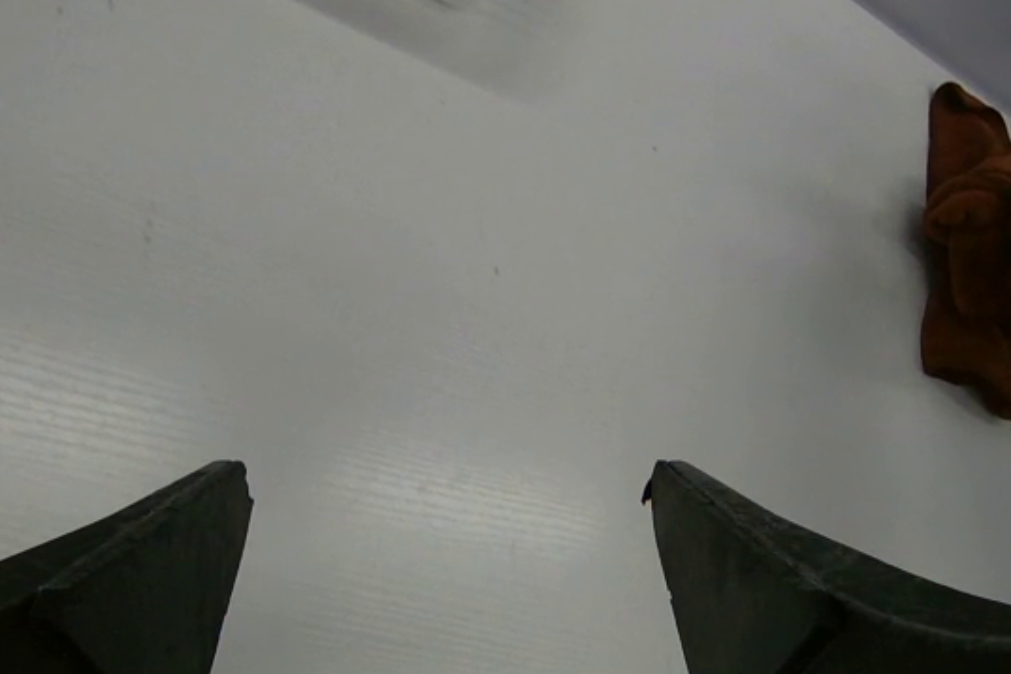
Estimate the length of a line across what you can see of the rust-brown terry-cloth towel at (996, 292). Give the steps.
Actual size ≈ 24.6 cm
Endpoints: (993, 410), (1002, 119)
Size in the image = √((1002 - 993)² + (410 - 119)²) = 291 px
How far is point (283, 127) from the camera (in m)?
0.371
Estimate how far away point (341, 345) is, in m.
0.369
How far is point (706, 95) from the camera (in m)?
0.514
